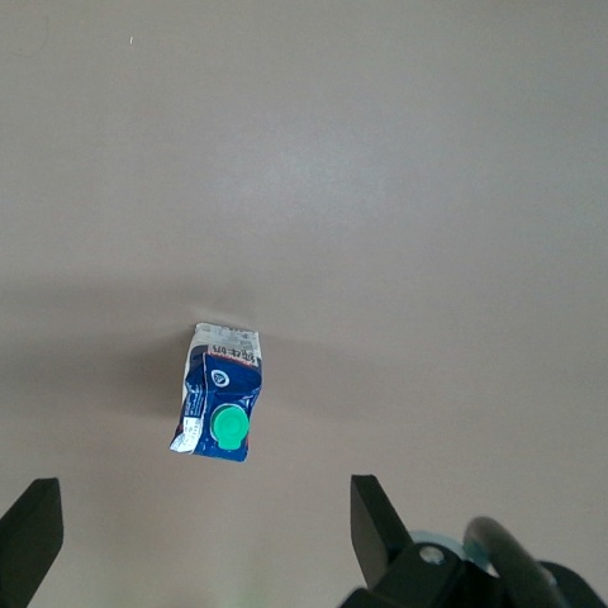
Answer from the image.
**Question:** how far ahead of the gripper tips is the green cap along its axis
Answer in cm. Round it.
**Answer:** 24

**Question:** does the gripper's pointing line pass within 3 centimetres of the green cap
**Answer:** nope

